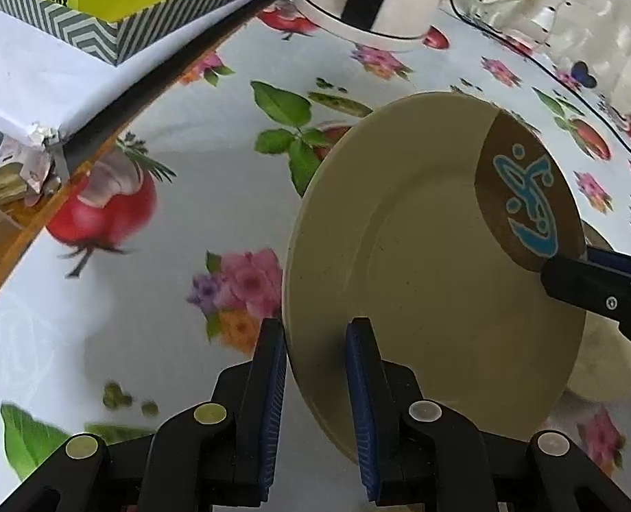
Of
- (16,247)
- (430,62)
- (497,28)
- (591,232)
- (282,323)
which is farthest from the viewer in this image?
(497,28)

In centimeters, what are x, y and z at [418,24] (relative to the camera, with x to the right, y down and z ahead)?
(9.7, -21.6, 34.5)

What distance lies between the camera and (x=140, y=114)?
227 mm

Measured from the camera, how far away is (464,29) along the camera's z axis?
45.4 centimetres

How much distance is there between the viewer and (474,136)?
0.15 meters

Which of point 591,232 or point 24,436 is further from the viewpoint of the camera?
point 591,232

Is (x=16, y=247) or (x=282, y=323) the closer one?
(x=282, y=323)

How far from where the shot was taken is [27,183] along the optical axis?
42.3 centimetres

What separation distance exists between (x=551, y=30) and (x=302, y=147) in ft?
1.46

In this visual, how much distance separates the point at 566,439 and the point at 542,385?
4.17 inches

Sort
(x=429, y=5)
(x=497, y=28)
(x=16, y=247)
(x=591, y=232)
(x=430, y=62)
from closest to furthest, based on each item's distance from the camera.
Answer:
1. (x=16, y=247)
2. (x=591, y=232)
3. (x=429, y=5)
4. (x=430, y=62)
5. (x=497, y=28)

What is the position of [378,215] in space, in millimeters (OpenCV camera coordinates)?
(21, -14, 143)

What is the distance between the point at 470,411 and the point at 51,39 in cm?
36.4

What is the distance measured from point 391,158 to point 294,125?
0.471ft

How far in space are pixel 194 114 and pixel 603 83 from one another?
0.57 meters

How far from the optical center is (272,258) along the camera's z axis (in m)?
0.21

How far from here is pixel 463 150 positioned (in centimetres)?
15.4

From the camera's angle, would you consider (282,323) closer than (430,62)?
Yes

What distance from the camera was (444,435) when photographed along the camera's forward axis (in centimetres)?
7.2

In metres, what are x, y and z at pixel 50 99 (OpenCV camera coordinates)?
(-0.175, -0.099, 0.223)

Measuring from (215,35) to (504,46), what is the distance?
0.38 metres

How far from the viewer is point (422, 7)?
1.076 feet

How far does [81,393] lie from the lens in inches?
6.09
